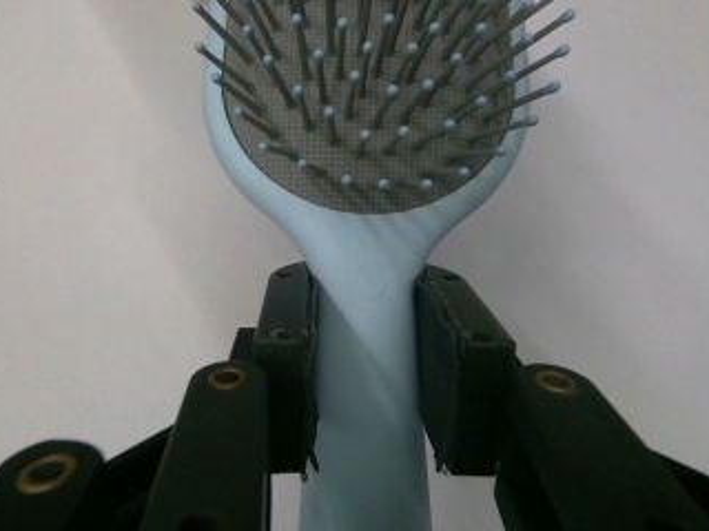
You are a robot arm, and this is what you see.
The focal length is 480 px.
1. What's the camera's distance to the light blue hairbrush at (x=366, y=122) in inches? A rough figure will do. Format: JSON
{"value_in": 4}
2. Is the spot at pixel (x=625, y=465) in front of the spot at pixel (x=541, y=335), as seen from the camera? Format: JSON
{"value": true}
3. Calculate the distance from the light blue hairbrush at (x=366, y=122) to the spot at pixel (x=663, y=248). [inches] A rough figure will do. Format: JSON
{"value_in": 6}
